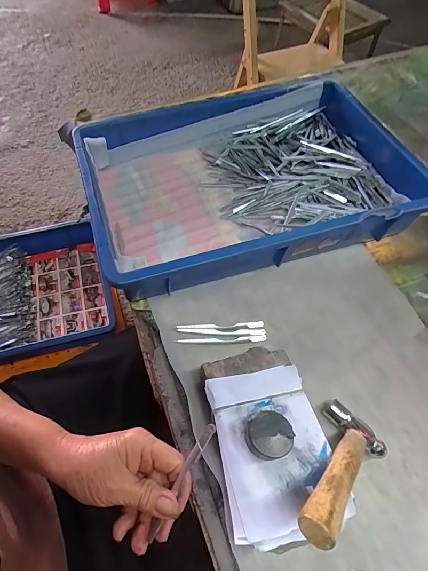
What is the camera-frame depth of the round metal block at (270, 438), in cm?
30.4
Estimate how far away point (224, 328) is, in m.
0.41
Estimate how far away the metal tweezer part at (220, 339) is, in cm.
41.1
